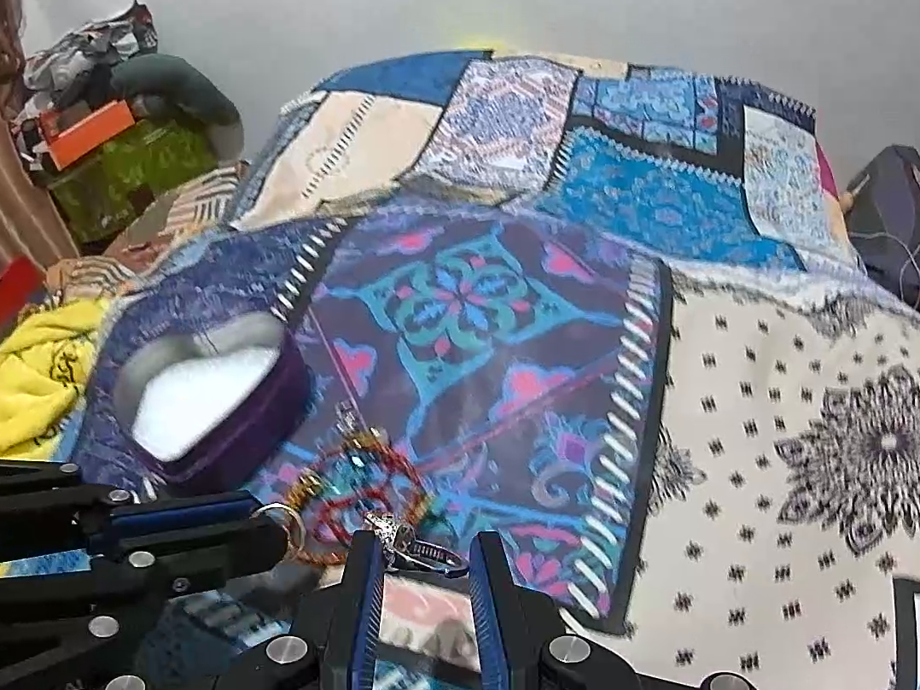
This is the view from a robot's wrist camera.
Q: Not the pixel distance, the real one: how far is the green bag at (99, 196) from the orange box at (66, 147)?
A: about 23.0 centimetres
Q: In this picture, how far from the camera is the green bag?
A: about 136.0 centimetres
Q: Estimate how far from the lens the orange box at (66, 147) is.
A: about 115.0 centimetres
